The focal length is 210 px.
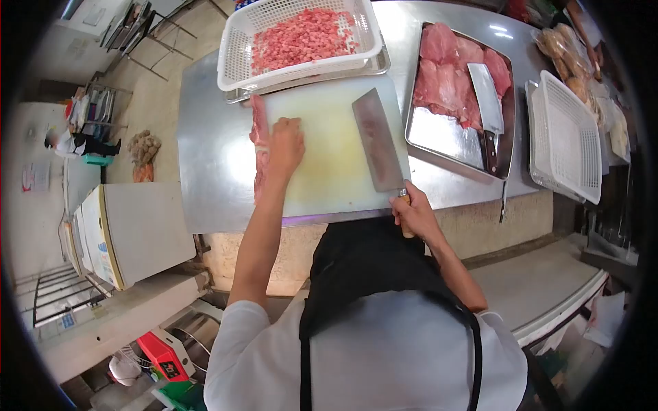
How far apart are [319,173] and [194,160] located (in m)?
0.465

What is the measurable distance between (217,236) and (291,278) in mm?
763

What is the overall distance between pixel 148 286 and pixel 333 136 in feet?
5.351

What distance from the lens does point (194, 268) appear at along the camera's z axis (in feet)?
5.468

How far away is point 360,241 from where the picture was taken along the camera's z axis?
0.491 metres

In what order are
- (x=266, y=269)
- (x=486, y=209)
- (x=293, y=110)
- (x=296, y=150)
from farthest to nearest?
(x=486, y=209) → (x=293, y=110) → (x=296, y=150) → (x=266, y=269)

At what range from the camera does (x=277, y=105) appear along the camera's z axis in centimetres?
53.1

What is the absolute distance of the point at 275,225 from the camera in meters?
0.421

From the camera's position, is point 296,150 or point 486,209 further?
point 486,209

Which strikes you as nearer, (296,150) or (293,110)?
(296,150)

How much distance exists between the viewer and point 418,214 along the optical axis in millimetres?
373

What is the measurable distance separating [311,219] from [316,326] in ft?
1.158

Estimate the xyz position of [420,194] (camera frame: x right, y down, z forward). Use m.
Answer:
(0.196, -0.009, 0.388)

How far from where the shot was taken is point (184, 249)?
1.448m

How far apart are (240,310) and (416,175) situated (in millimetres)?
482

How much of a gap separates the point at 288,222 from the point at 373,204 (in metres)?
0.234

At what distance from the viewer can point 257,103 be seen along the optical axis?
505mm

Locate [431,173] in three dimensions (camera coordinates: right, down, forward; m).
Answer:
(0.282, -0.066, 0.485)

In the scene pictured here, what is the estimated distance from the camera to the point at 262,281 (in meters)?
0.371

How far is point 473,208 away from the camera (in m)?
1.195

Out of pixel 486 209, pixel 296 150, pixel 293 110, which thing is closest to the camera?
pixel 296 150

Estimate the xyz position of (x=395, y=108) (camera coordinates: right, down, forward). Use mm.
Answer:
(178, -219, 456)
